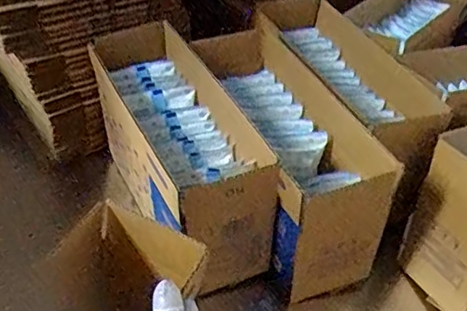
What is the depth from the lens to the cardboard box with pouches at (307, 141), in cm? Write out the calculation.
Opposite edges: (262, 23), (361, 280)
Real size across the view: about 29.0 cm
Apparent size = sqrt((361 - 262)^2 + (280 - 23)^2) = 275 px
Focal length: about 560 px
Depth = focal length * real size / apparent size = 560 * 29.0 / 275 = 59.1 cm
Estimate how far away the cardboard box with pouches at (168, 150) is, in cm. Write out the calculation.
Opposite edges: (124, 29), (258, 273)
Real size across the view: about 28.2 cm
Apparent size = sqrt((258 - 124)^2 + (273 - 29)^2) = 278 px
Depth = focal length * real size / apparent size = 560 * 28.2 / 278 = 56.8 cm
